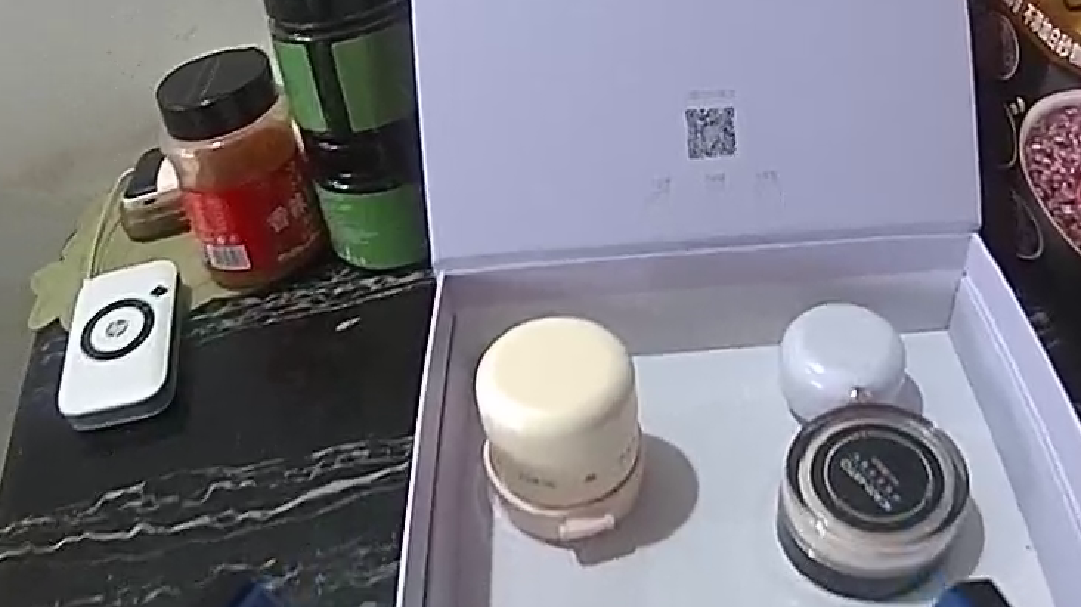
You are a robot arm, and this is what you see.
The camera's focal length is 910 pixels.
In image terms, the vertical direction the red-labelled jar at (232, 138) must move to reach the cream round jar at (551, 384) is down.
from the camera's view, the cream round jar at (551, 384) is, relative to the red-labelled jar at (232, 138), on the right.
